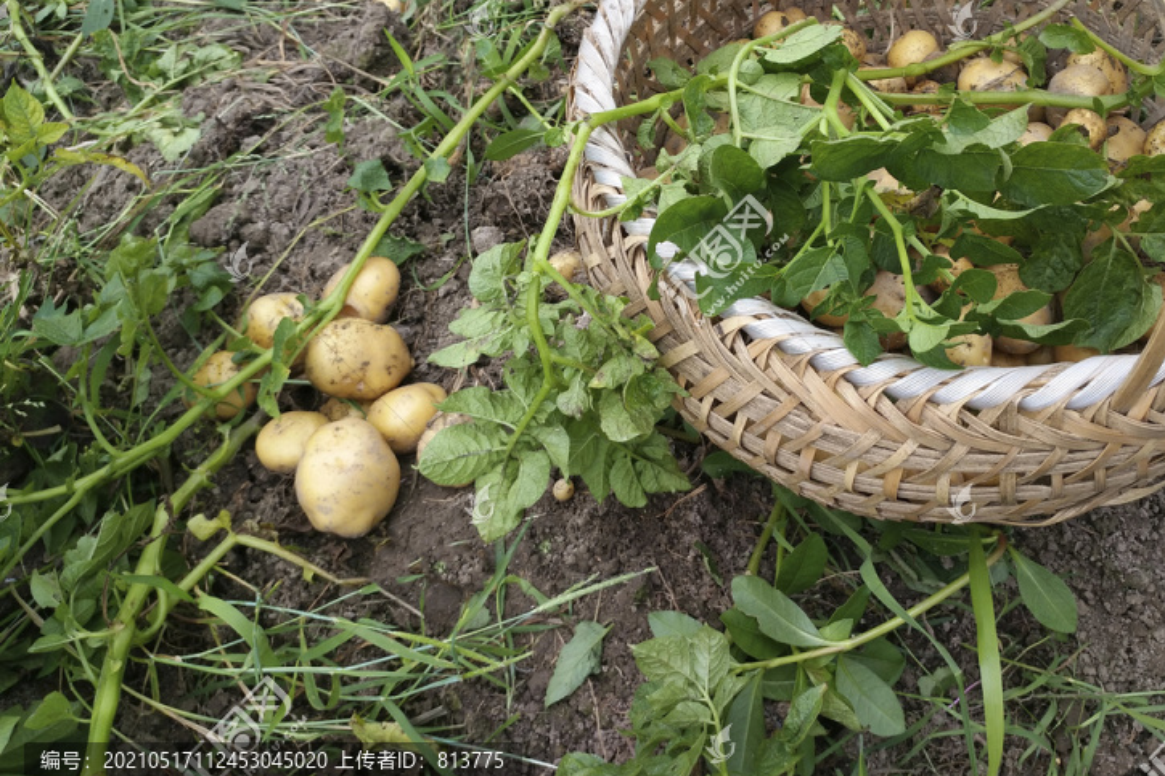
Is the potato near 347,479 less than 390 mm away from where the picture was taken? (Y/N)
N
Please tell me whether the spot at 1040,163 or the spot at 339,476 is farther from the camera.
spot at 339,476
Checking: how far is the spot at 339,476 from the potato near 347,479 (millimeters)? No need to be exact. Number only.
5
More than 300 mm between the camera and the spot at 926,556? (Y/N)
Y
